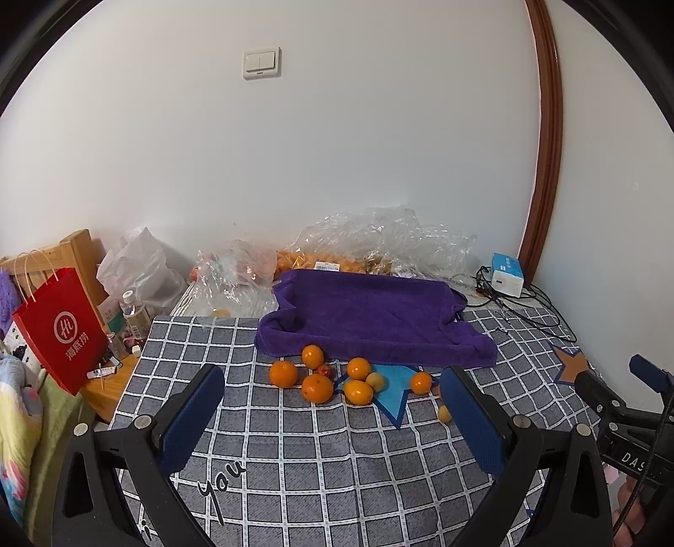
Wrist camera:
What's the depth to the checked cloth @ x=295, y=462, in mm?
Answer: 238 millimeters.
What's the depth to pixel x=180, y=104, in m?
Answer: Around 0.435 meters.
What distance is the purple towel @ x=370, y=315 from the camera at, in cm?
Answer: Around 47.1 centimeters.
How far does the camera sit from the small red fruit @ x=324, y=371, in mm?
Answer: 344 millimeters from the camera.
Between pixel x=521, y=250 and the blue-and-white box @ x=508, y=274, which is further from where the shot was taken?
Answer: Pixel x=521, y=250 is more distant.
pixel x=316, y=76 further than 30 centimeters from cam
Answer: yes
